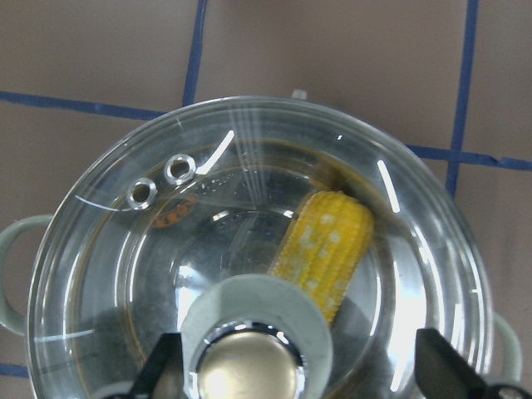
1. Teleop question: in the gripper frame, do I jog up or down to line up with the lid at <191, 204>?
Shift up.
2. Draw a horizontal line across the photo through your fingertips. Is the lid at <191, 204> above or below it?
The lid at <191, 204> appears above the fingertips in the photo.
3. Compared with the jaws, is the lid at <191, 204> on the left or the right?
Left, as far as I can tell.
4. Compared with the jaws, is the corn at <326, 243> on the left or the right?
Right, as far as I can tell.
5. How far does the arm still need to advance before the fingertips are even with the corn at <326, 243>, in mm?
86 mm or so.
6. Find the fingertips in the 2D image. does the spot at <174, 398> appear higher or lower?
The spot at <174, 398> is lower in the 2D image.
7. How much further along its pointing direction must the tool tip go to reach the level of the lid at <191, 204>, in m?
0.126 m along the approach axis.
